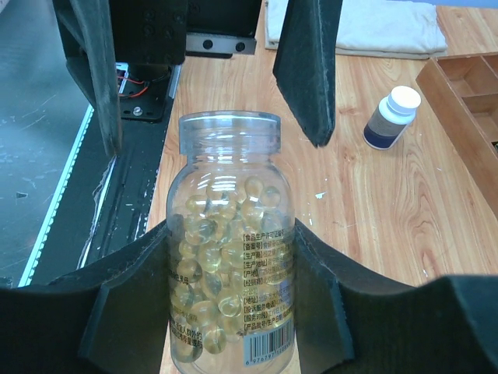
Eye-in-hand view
fingertips to the white cap at (403, 99) along approach axis: 26 cm
the vial at (394, 113) ahead of fingertips along the approach axis: 25 cm
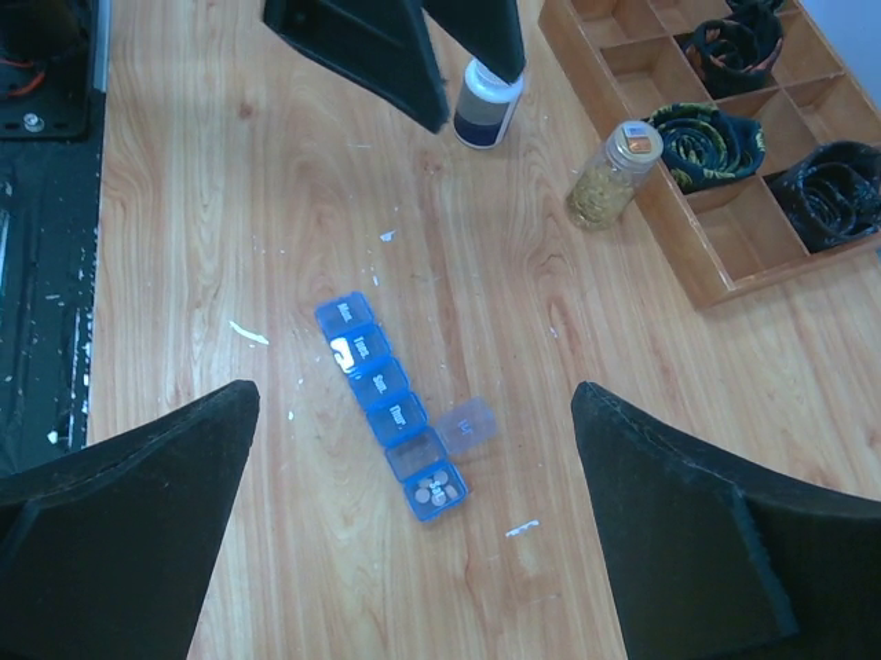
fingertips to the vial at (487, 99) along approach axis: 34 cm
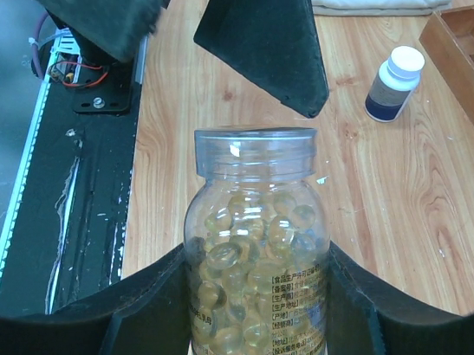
fingertips to the vial at (397, 79) along approach axis: 28 cm
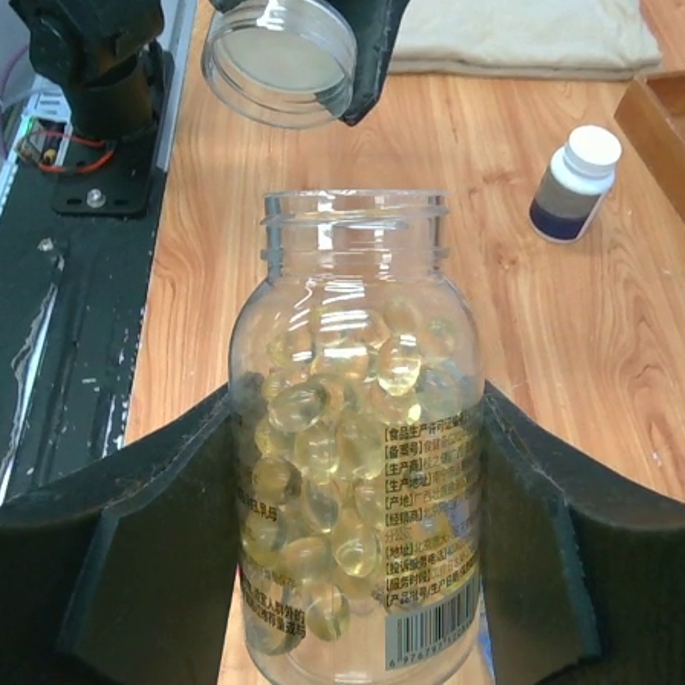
fingertips to the vial at (578, 179) along approach axis: 28 cm
